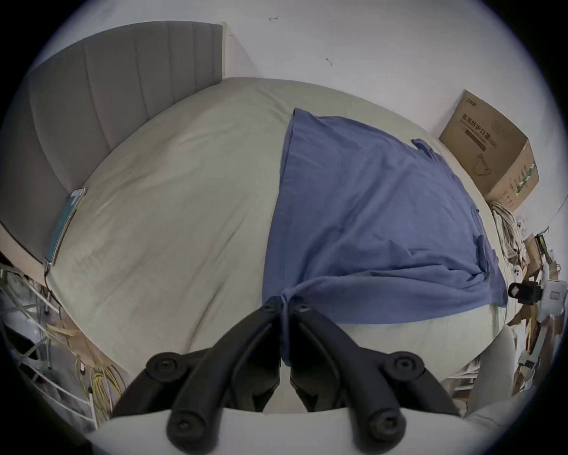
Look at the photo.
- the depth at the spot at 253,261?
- I'd say 6.2 in.
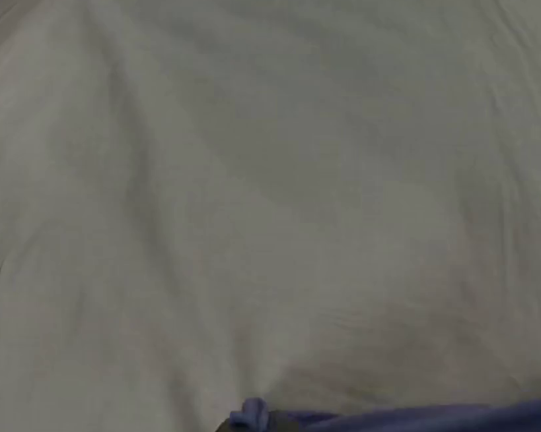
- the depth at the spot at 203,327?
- I'd say 4.9 in.
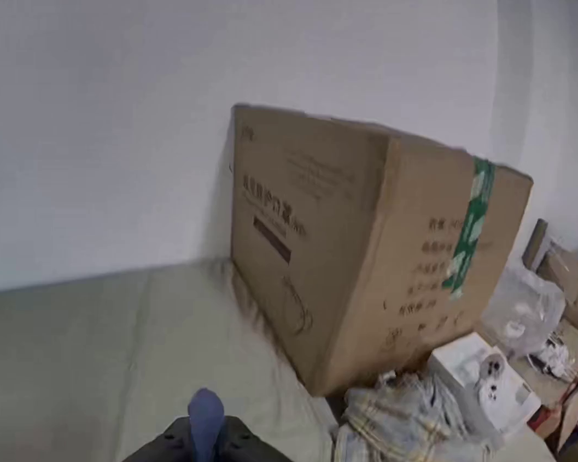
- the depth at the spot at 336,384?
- I'd say 22.5 in.
